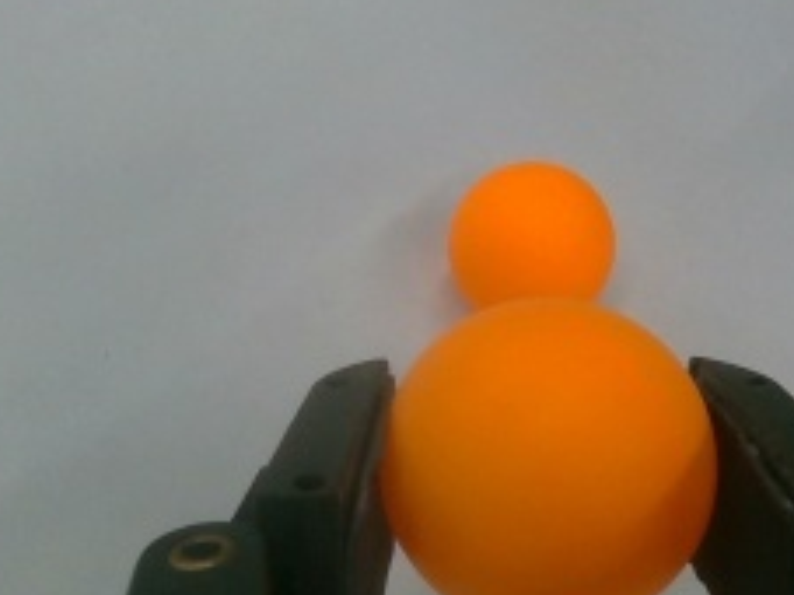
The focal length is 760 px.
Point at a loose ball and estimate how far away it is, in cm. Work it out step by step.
Position in the image: (529, 232)
Endpoints: (447, 240), (615, 225)
Span in pixels = √((615 − 447)² + (240 − 225)²) = 169 px
Physical span ≈ 3.9 cm
Depth = focal length × physical span ÷ span in pixels = 760 × 3.9 ÷ 169 = 17.5 cm
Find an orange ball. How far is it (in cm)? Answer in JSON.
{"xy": [547, 463], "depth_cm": 6.8}
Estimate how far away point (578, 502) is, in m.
0.068
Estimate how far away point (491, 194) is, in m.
0.171
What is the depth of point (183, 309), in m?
0.180
